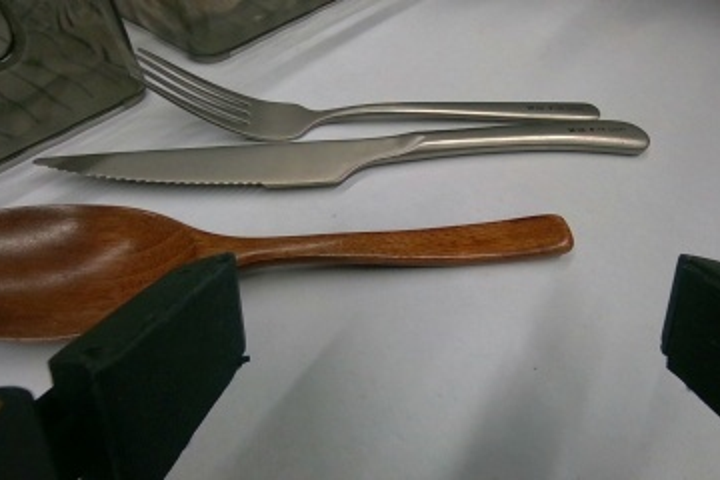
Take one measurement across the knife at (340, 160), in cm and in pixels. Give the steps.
Actual span ≈ 21.3 cm
Opposite edges: (96, 177), (648, 139)
Span in the image = √((648 - 96)² + (177 - 139)²) = 553 px
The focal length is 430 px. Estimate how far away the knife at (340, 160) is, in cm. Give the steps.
Distance = focal length × actual span / span in the image = 430 × 21.3 / 553 = 16.6 cm
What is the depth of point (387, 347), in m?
0.12
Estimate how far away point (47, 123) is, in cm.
14.7
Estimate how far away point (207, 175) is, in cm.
14.6
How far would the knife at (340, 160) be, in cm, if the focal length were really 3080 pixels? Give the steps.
Distance = focal length × actual span / span in the image = 3080 × 21.3 / 553 = 118.6 cm
